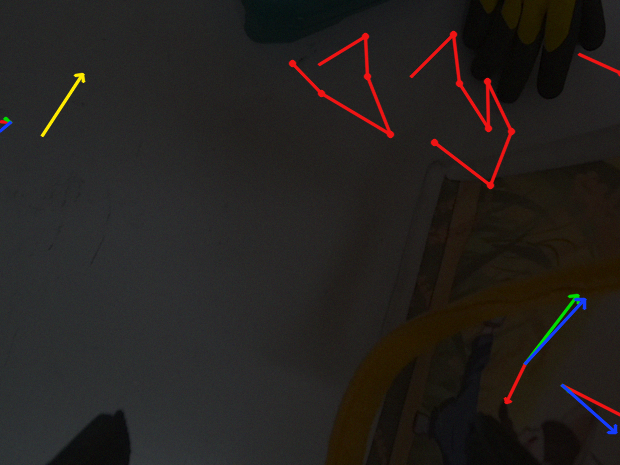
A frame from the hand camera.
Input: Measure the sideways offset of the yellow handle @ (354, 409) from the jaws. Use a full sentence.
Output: Laterally, the yellow handle @ (354, 409) lies away from the gripper tips by 2.4 cm to the right.
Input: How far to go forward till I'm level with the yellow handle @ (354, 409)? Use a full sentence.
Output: The gripper's remaining advance to be level with the yellow handle @ (354, 409) is 5.6 cm.
